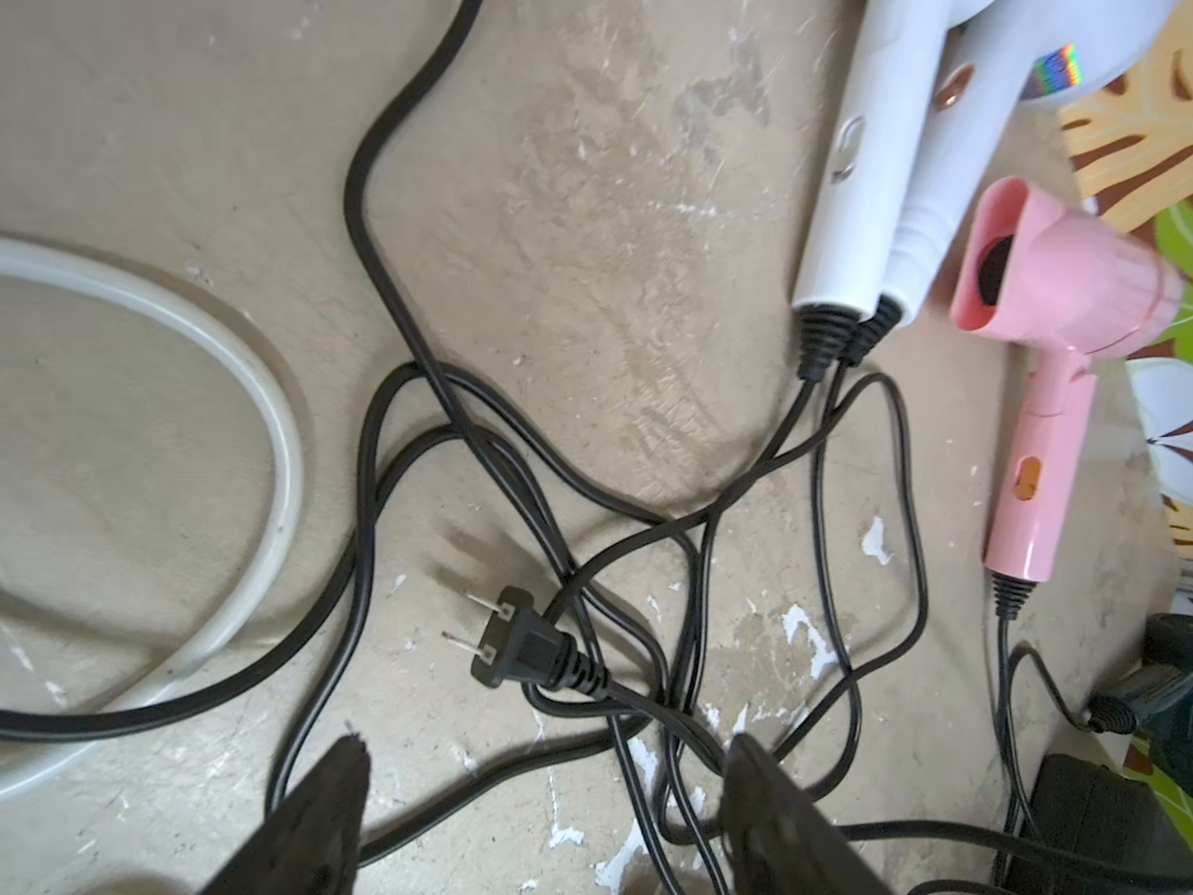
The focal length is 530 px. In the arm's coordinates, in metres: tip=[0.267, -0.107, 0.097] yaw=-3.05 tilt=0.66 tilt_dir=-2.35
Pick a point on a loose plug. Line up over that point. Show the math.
Loose plug: pixel (521, 651)
Going straight down, the gripper lands at: (414, 622)
Gap right in the image ≈ 0.024 m
Gap up in the image ≈ -0.004 m
Image right, in the arm's axes = (cos(yaw), sin(yaw)) = (cos(-3.05), sin(-3.05)) = (-0.996, -0.091)
Image up, in the arm's axes = (-sin(yaw), cos(yaw)) = (0.091, -0.996)
Move = gap right * image right + gap up * image up = 0.024 * (-0.996, -0.091) + (-0.004) * (0.091, -0.996) = (-0.024, 0.002) m
Target = tip + move = (0.267, -0.107) + (-0.024, 0.002) = (0.243, -0.105) m
Length of the move = sqrt((-0.024)^2 + 0.002^2) = 0.024 m
Lined up before the move (within 0.02 m)? 0.024 >= 0.02, so no
